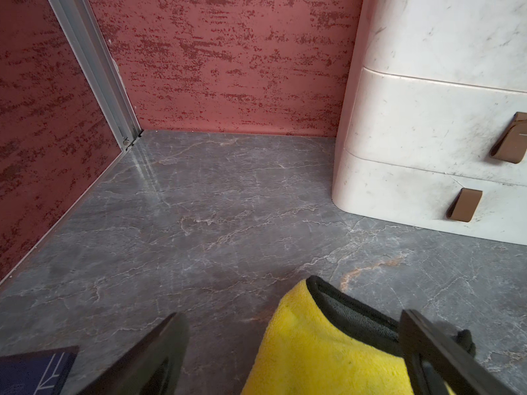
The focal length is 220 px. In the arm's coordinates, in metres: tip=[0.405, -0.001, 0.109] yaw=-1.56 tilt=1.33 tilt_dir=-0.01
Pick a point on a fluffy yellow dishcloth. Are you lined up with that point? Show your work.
Fluffy yellow dishcloth: at (322, 352)
Going straight down, the gripper lands at: (286, 370)
Gap right in the picture ≈ 0.024 m
Gap up in the picture ≈ 0.011 m
Picture right, in the arm's axes = (cos(yaw), sin(yaw)) = (cos(-1.56), sin(-1.56)) = (0.011, -1.000)
Picture up, in the arm's axes = (-sin(yaw), cos(yaw)) = (1.000, 0.011)
Move = gap right × picture right + gap up × picture up = 0.024 × (0.011, -1.000) + 0.011 × (1.000, 0.011) = (0.011, -0.024) m
Target = tip + move = (0.405, -0.001) + (0.011, -0.024) = (0.416, -0.025) m
Length of the move = √(0.011² + (-0.024)²) = 0.026 m
Lined up (within 0.02 m)? 0.026 ≥ 0.02, so no
